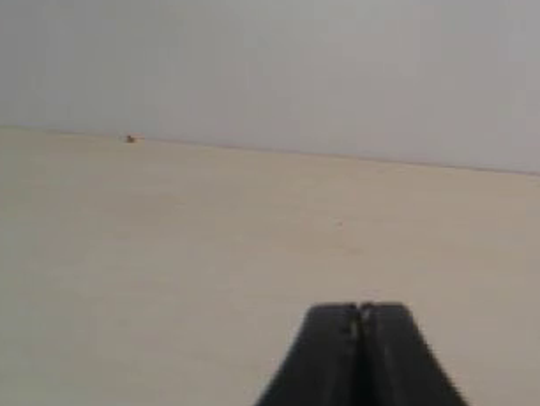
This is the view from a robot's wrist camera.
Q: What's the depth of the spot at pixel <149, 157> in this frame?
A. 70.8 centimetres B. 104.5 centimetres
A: A. 70.8 centimetres
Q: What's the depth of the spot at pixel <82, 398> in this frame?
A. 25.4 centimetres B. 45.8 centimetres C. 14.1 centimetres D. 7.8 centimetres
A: B. 45.8 centimetres
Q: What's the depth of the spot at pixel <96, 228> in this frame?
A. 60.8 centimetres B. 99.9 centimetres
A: A. 60.8 centimetres
